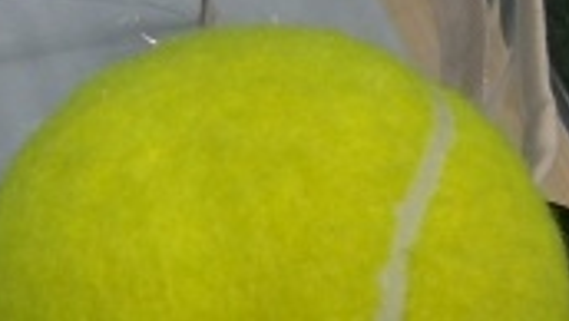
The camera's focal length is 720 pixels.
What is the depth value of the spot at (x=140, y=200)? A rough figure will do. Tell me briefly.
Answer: The spot at (x=140, y=200) has a depth from the camera of 2 inches.
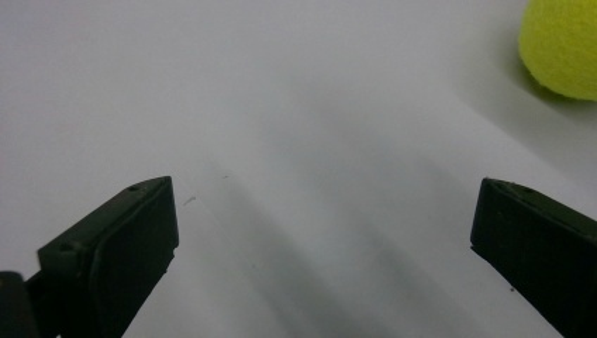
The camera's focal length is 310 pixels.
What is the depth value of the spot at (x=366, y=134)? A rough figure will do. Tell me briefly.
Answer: The spot at (x=366, y=134) has a depth from the camera of 6 inches.
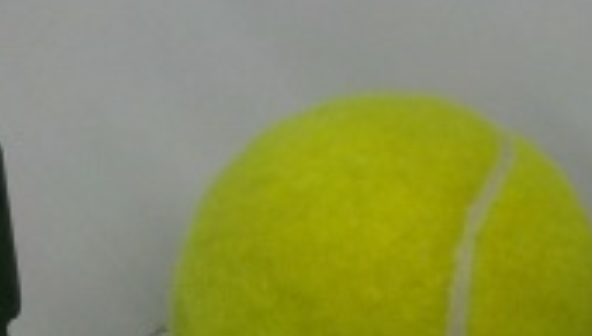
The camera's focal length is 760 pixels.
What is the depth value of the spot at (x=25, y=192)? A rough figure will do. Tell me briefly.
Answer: The spot at (x=25, y=192) has a depth from the camera of 7 inches.
